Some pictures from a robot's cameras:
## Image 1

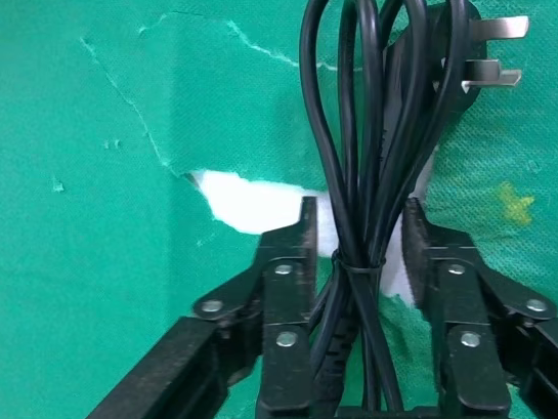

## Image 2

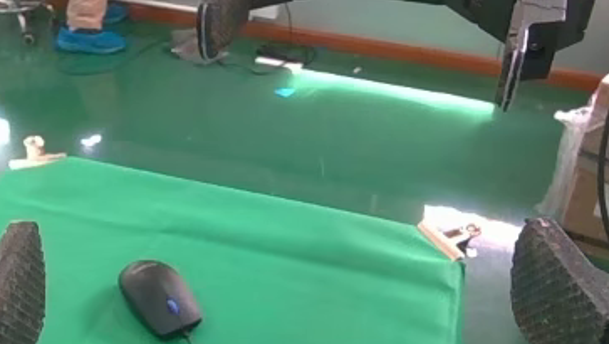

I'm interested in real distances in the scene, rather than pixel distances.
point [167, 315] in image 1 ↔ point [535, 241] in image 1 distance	169 mm
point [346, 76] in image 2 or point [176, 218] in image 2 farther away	point [346, 76] in image 2
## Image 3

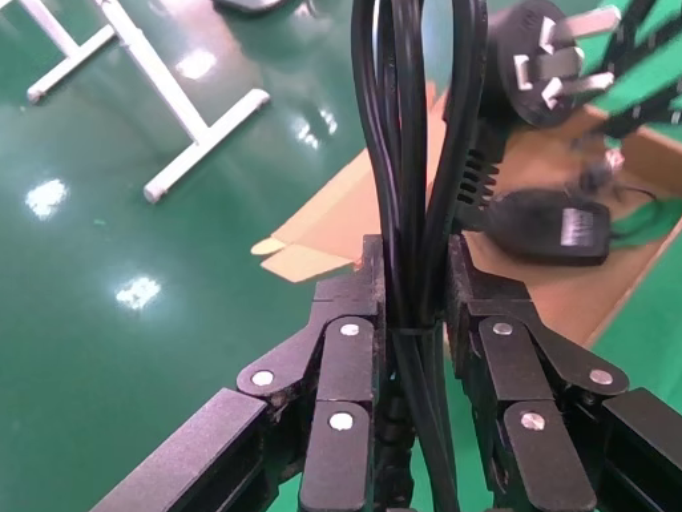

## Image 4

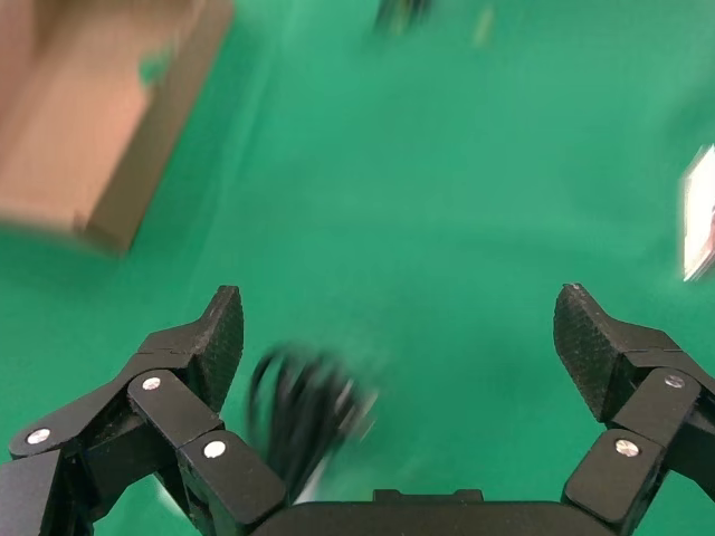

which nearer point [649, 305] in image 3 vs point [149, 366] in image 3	point [649, 305] in image 3
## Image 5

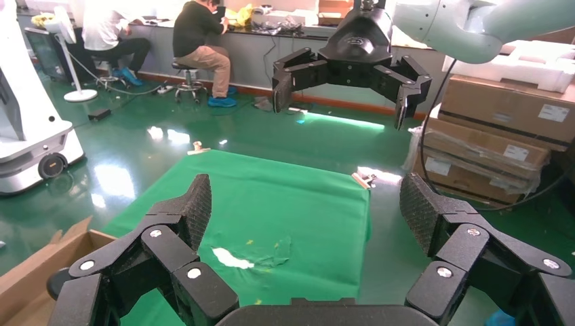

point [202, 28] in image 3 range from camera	816 mm
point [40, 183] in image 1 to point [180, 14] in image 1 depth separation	43 mm
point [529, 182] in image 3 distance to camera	521 mm
